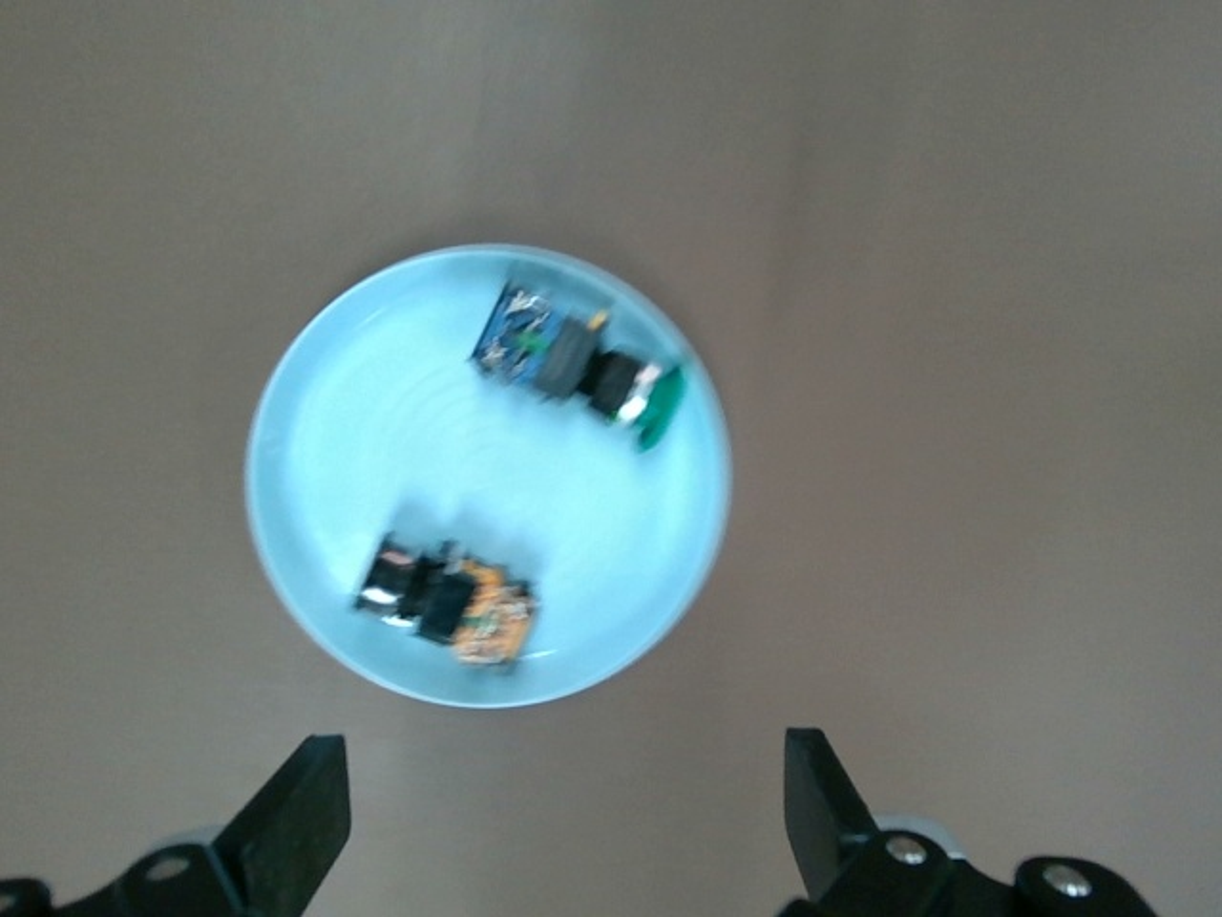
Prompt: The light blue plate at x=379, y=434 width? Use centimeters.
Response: Something like 18.7 cm.

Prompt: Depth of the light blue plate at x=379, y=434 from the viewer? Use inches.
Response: I'd say 11.7 in.

